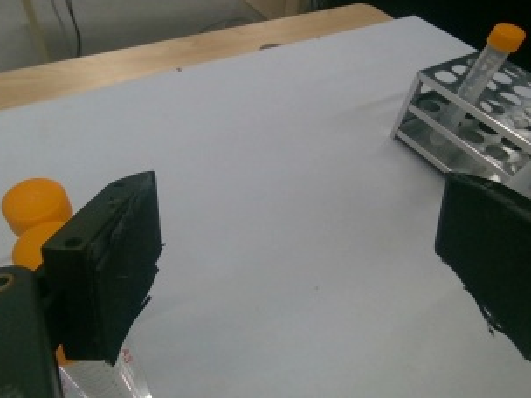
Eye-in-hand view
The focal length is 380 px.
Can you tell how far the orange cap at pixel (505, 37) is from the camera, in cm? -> 25.7 cm
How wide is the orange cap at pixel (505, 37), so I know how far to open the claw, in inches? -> 0.8 in
